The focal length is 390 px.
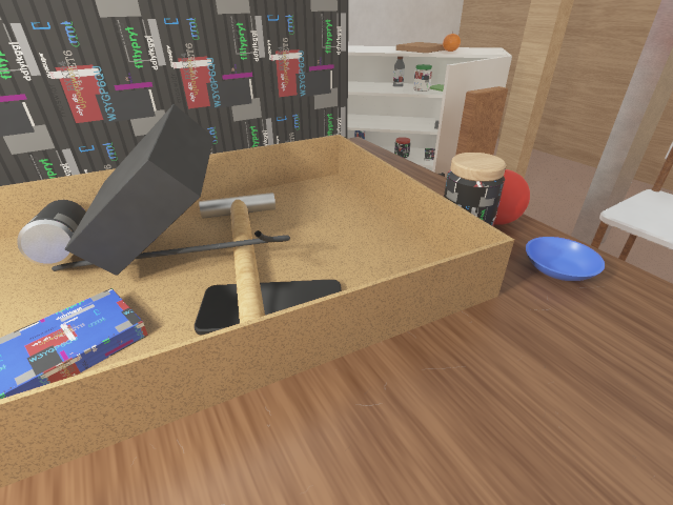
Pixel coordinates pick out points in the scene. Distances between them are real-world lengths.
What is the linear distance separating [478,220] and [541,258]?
0.126 m

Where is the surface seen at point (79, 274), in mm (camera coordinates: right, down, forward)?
(-312, 26, 469)

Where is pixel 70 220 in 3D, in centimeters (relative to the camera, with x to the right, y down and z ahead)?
(-31.3, -3.8, 45.6)

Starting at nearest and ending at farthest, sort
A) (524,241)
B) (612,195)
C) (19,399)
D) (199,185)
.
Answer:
(19,399), (199,185), (524,241), (612,195)

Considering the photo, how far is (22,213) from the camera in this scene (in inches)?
21.02

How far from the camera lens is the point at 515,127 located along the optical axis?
230.6cm

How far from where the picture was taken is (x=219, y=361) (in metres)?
0.298

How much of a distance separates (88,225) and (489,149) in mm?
1570

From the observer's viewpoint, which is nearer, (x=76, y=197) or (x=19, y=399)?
(x=19, y=399)

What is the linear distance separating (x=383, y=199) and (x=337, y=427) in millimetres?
377

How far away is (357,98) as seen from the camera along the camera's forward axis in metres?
2.243

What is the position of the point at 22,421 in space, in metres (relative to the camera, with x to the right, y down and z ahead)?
(-0.203, 0.109, 0.249)

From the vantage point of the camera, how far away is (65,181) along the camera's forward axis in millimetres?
538

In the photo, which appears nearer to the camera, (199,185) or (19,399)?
(19,399)

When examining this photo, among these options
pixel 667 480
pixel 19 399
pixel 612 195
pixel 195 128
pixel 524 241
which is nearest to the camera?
pixel 19 399

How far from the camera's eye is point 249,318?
36.6cm

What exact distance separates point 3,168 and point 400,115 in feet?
6.410

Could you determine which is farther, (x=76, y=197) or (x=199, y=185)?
(x=76, y=197)

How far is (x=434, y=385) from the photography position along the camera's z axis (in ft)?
1.100

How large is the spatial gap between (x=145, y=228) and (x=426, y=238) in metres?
0.341

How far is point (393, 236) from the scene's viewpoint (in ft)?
1.764

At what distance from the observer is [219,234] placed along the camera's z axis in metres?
0.546

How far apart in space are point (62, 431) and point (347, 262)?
31.8 cm
